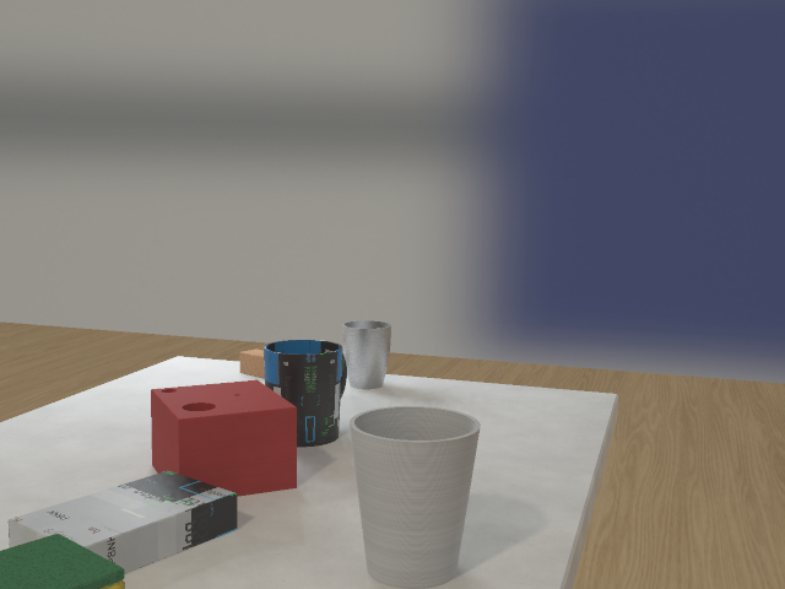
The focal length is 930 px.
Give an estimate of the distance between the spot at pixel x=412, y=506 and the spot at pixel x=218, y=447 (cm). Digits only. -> 20.7
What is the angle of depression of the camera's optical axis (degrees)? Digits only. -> 8
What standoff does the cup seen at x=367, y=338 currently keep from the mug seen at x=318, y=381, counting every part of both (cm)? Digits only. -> 11.3
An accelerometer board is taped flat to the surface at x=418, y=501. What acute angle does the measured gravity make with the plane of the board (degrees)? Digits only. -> 7
